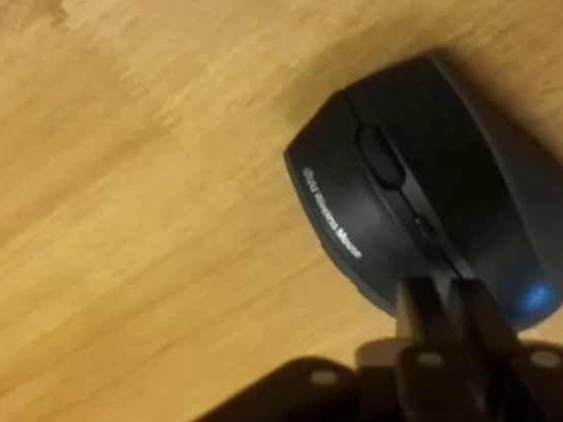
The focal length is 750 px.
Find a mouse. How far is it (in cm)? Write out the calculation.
Pixel: (431, 178)
Opposite edges: (323, 104), (555, 311)
Size in pixels = √((555 - 323)² + (311 - 104)²) = 311 px
Physical size ≈ 8.9 cm
Distance from the camera = focal length · physical size / size in pixels = 750 · 8.9 / 311 = 21.5 cm
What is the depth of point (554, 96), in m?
0.222
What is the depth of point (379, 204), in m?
0.200
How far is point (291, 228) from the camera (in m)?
0.253
